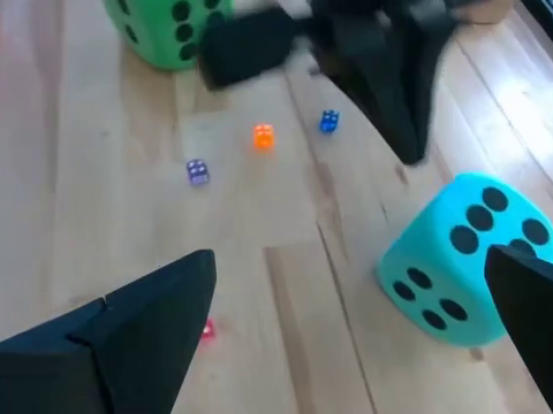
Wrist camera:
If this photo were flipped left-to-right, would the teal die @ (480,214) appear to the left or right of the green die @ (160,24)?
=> left
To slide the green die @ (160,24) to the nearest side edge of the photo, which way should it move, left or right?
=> left
